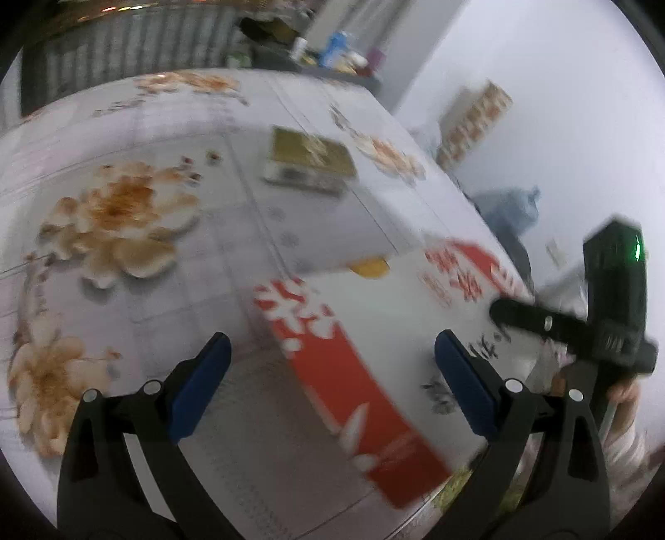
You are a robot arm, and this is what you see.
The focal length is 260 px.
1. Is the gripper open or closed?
The gripper is open, with its two fingers spread apart.
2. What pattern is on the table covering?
It has large cream and orange-brown flowers over a pattern of faint lines.
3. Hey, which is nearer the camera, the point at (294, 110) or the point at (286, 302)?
The point at (286, 302).
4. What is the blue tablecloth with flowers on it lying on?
The flowered cloth is whitish, not blue; it's on a table.
